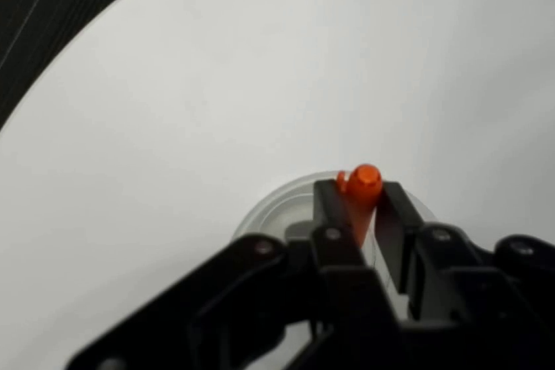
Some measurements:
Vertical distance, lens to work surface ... 12 inches.
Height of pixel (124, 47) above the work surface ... 0 inches.
